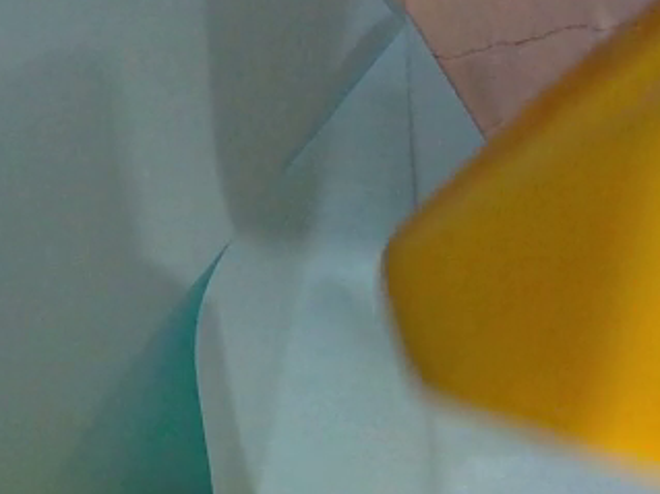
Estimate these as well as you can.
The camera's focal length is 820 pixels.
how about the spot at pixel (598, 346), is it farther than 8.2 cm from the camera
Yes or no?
No
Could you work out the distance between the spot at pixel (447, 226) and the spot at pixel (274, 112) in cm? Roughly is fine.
4 cm
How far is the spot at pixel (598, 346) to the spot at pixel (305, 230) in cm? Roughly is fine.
5 cm
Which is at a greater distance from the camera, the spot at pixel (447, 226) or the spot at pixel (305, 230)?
The spot at pixel (305, 230)
